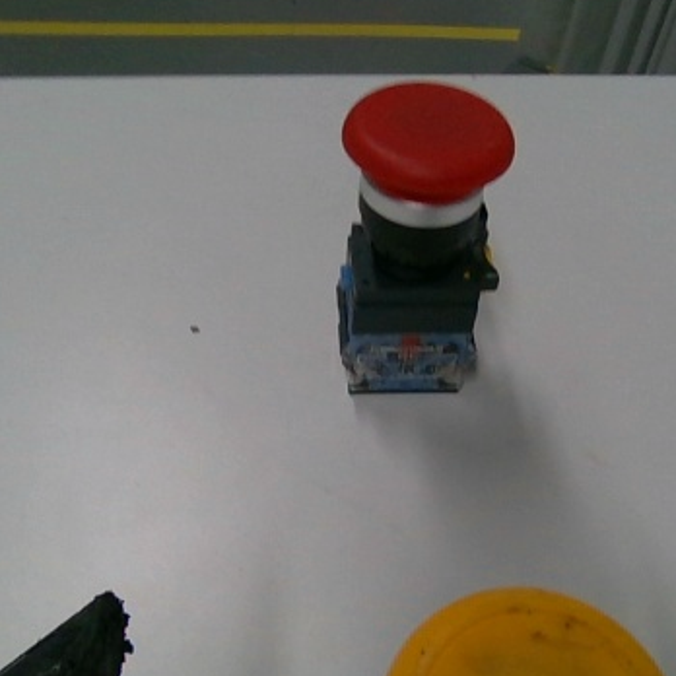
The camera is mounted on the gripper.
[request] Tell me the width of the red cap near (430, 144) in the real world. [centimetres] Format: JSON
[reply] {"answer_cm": 4}
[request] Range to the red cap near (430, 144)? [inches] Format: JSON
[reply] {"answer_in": 6}
